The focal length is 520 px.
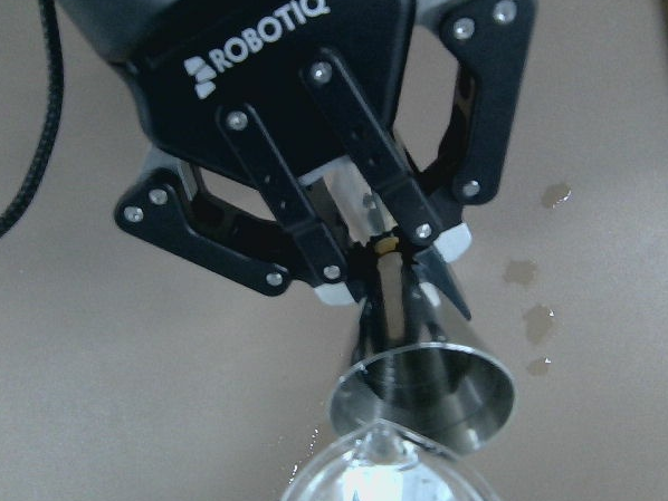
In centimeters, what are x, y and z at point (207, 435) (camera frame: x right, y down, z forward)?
(-8.6, 12.6, 35.3)

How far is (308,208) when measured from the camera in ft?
0.46

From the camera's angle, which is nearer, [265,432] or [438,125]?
[438,125]

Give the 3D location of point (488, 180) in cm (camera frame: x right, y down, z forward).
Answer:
(4.2, -1.9, 14.0)

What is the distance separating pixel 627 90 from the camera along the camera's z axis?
0.30 metres

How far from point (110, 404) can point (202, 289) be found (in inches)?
4.20

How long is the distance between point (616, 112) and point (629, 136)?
0.02m

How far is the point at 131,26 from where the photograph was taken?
0.11 meters

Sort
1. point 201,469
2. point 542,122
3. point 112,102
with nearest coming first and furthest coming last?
point 542,122 < point 112,102 < point 201,469

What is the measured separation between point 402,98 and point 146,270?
0.651 ft

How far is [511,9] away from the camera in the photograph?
0.12 meters

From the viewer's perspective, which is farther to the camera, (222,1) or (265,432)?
(265,432)

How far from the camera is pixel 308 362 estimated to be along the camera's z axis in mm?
340

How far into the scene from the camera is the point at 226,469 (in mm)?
355

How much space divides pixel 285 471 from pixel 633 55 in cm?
33.9

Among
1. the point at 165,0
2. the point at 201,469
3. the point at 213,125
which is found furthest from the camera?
the point at 201,469

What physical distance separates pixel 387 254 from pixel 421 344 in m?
0.05

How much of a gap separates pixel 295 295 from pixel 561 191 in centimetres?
17.6

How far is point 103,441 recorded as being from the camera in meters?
0.36

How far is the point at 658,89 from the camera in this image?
0.980ft

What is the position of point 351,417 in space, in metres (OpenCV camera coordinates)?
(0.004, 0.043, 0.132)

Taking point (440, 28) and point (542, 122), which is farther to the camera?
point (542, 122)

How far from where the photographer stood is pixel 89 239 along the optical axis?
342mm
